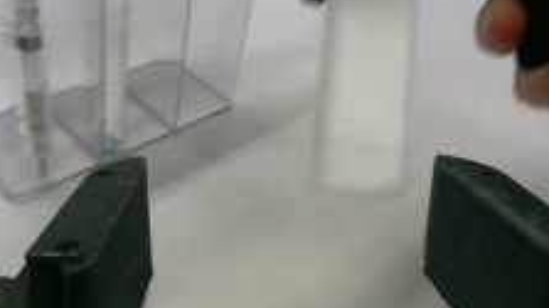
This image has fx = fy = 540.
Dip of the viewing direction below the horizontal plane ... 39 degrees
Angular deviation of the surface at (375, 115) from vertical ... 40 degrees
